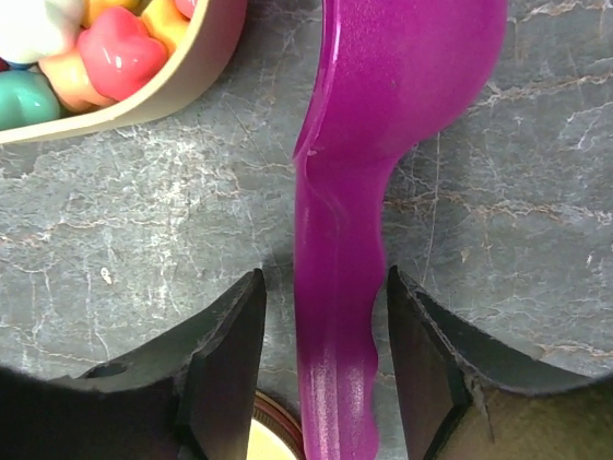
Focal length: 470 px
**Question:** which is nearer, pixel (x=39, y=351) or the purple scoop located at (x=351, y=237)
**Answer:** the purple scoop located at (x=351, y=237)

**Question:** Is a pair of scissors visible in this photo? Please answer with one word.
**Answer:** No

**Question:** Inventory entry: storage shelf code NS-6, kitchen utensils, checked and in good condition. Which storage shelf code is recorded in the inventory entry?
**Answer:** The recorded storage shelf code is NS-6.

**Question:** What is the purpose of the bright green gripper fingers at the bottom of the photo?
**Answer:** The gripper fingers are black rather than bright green, and they appear positioned to grasp an object between them.

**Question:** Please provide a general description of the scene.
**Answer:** A pair of dark gripper fingers is positioned on either side of the handle of a purple utensil lying on a grey, veined surface. A pale container filled with colourful, glossy pieces is partly visible in the upper left corner. A round item with a yellowish face and a dark rim is partly visible at the bottom edge.

